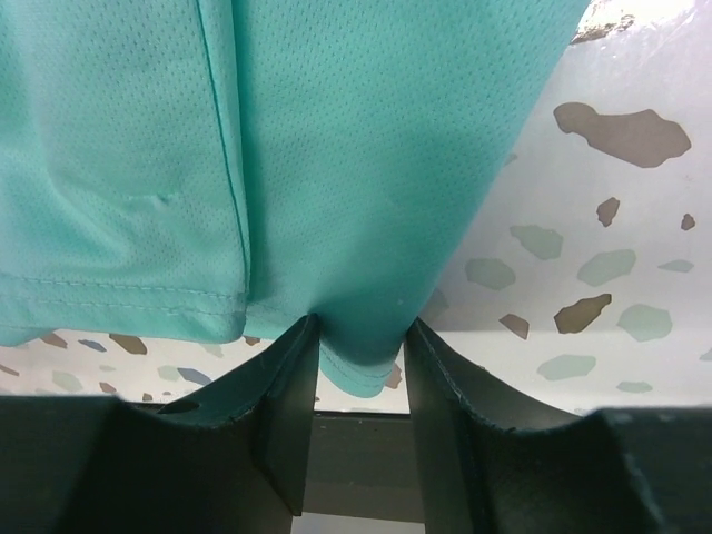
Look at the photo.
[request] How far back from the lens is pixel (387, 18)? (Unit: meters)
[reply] about 0.083 meters
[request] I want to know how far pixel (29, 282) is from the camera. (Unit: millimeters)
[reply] about 138 millimeters
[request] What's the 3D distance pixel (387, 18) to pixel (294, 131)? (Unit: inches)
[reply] about 1.3 inches
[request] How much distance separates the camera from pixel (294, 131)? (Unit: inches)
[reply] about 4.1 inches
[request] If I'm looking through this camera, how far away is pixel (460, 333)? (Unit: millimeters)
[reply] about 151 millimeters
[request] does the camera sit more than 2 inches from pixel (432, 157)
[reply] yes
